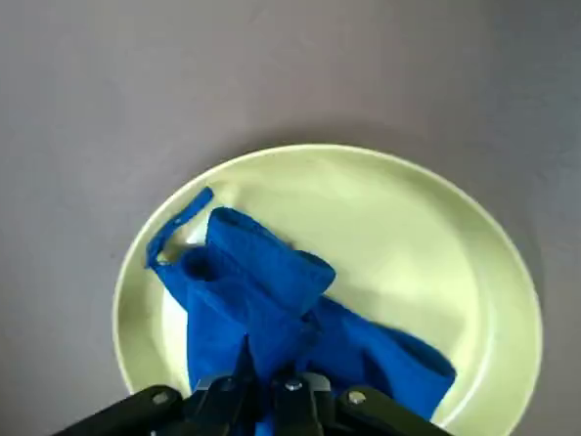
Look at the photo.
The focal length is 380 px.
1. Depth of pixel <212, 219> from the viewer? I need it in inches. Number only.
6.4
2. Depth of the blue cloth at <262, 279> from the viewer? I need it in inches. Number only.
5.8
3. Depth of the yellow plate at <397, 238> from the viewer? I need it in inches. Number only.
6.7
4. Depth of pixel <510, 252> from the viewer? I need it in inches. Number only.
6.2
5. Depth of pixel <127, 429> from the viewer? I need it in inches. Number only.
3.5
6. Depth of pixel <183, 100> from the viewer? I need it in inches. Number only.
6.5
